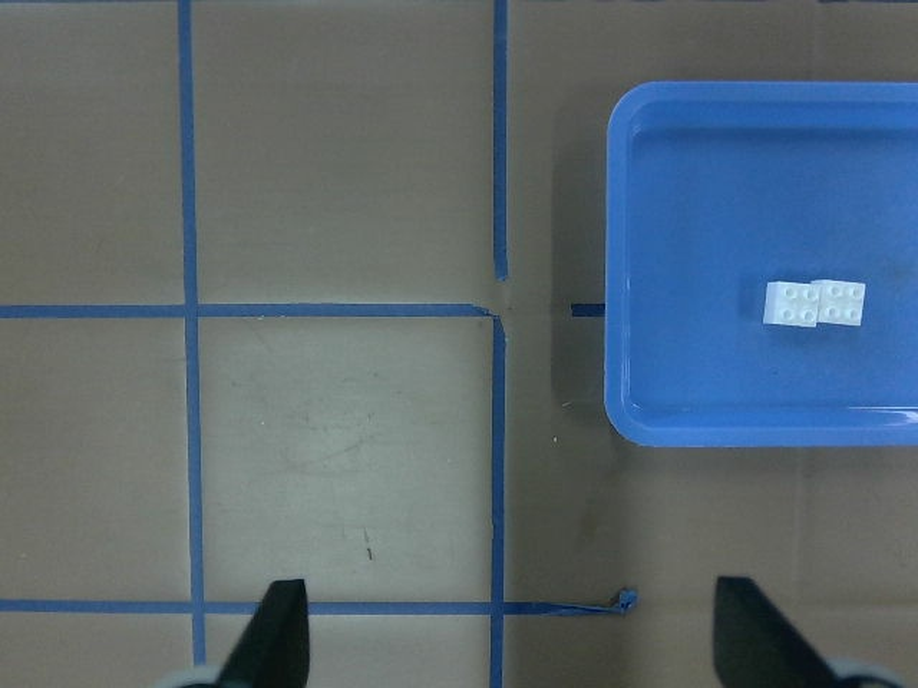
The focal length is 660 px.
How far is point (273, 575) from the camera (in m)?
0.53
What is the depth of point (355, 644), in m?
0.53
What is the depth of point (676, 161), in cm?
50.8
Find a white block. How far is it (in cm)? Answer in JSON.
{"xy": [792, 301], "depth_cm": 49.6}
